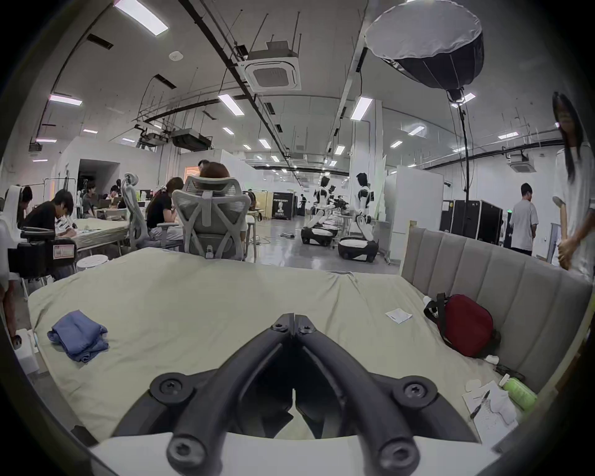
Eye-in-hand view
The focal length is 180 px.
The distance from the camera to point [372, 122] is 4.93m.
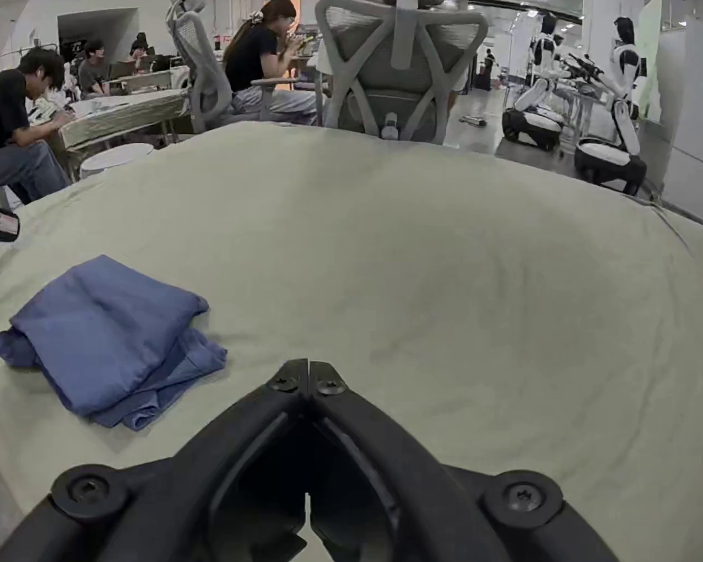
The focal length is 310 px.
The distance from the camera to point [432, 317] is 0.35m.
